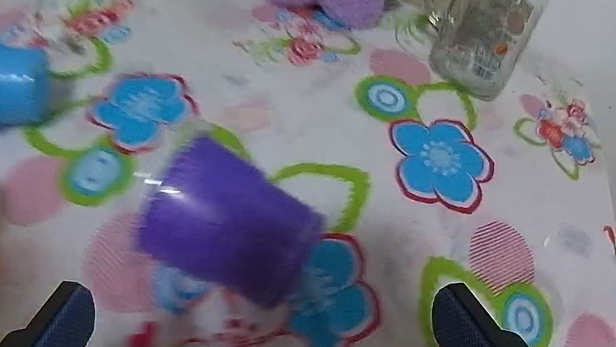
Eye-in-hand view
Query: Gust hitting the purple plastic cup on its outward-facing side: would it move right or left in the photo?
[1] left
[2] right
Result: 2
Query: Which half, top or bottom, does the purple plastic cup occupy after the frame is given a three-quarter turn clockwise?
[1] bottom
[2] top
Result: 1
